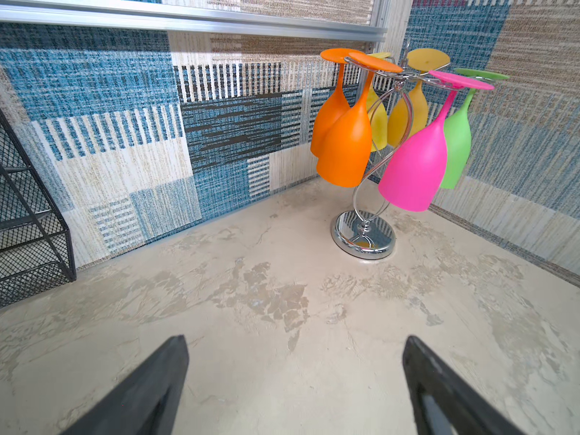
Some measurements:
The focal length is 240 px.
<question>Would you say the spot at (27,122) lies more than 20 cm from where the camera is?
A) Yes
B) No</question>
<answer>A</answer>
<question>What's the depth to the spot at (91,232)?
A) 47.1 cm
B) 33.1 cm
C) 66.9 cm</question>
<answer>A</answer>
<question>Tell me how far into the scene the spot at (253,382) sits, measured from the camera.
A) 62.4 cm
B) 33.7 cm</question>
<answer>B</answer>
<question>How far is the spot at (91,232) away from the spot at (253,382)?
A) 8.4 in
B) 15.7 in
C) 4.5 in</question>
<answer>B</answer>
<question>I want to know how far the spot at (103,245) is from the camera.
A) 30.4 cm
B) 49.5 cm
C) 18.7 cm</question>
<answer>B</answer>
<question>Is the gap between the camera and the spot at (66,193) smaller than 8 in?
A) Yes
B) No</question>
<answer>B</answer>
